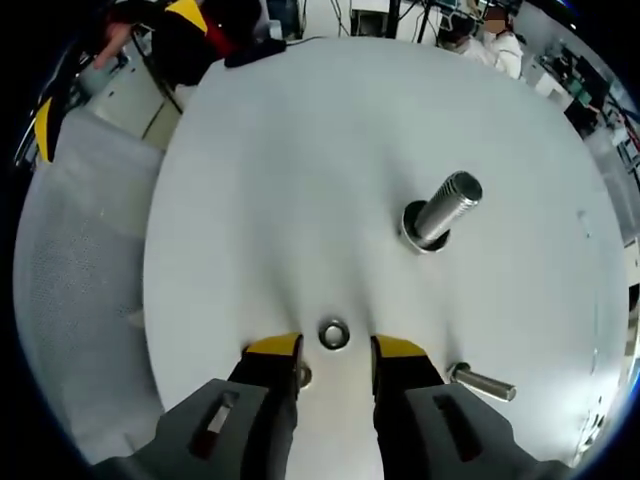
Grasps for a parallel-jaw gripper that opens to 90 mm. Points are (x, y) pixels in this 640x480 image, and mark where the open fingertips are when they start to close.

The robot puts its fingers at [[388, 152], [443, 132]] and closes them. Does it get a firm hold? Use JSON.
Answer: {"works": false, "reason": "misses"}

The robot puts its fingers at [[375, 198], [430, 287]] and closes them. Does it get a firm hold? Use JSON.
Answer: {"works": false, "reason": "misses"}

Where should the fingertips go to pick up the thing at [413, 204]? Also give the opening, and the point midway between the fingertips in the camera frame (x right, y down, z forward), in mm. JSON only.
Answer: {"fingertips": [[409, 179], [466, 254]], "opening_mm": 54, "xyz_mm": [62, -17, 106]}

